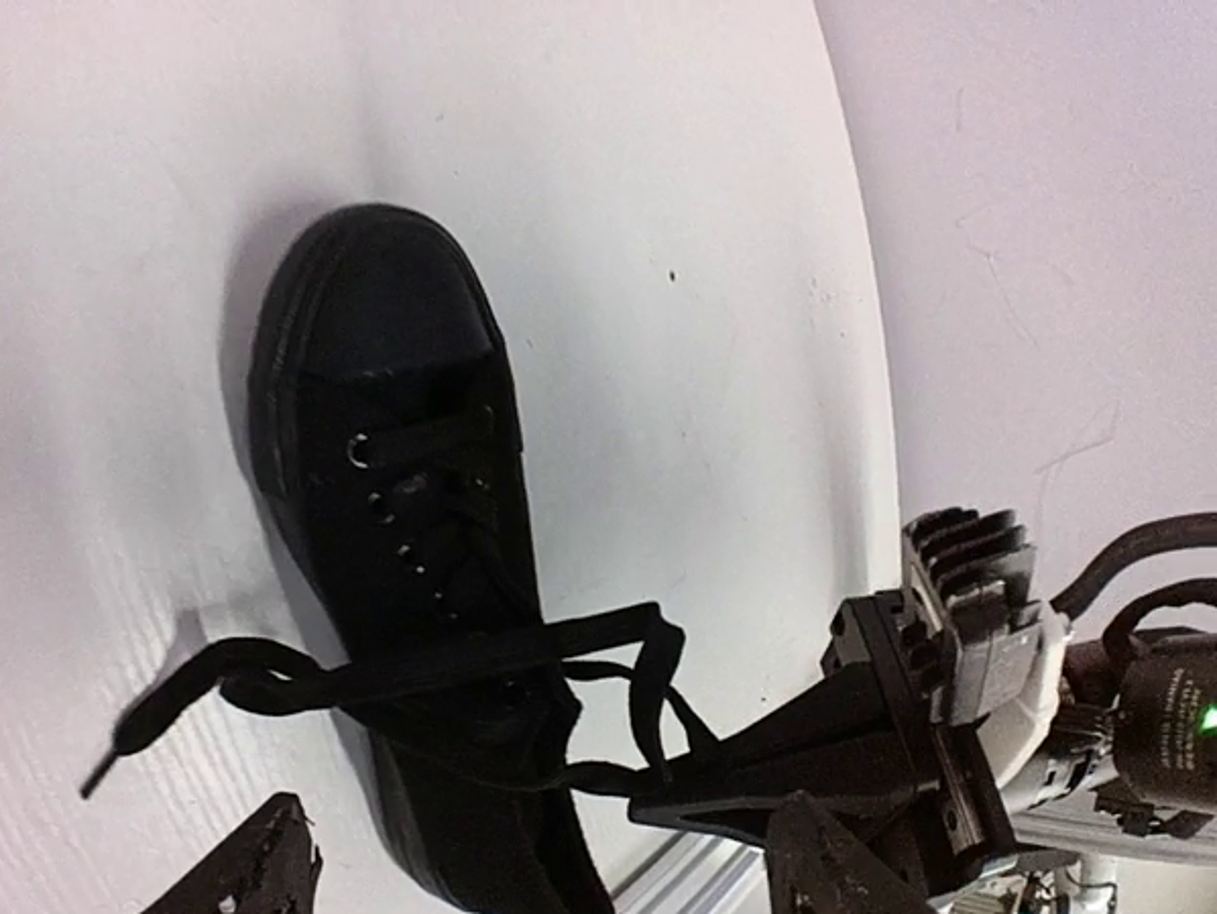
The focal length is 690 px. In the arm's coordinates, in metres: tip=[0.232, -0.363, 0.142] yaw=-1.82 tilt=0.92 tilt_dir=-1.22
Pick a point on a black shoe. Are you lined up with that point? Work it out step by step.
Black shoe: at (383, 397)
Where the gripper would land, going straight down: (225, 664)
Error right in the picture ≈ 0.032 m
Error up in the picture ≈ 0.074 m
Picture right, in the arm's axes = (cos(yaw), sin(yaw)) = (cos(-1.82), sin(-1.82)) = (-0.247, -0.969)
Picture up, in the arm's axes = (-sin(yaw), cos(yaw)) = (0.969, -0.247)
Move = error right × picture right + error up × picture up = 0.032 × (-0.247, -0.969) + 0.074 × (0.969, -0.247) = (0.064, -0.049) m
New position = tip + move = (0.232, -0.363) + (0.064, -0.049) = (0.296, -0.412) m
Length of the move = √(0.064² + (-0.049)²) = 0.081 m
Lined up (within 0.02 m)? 0.081 ≥ 0.02, so no
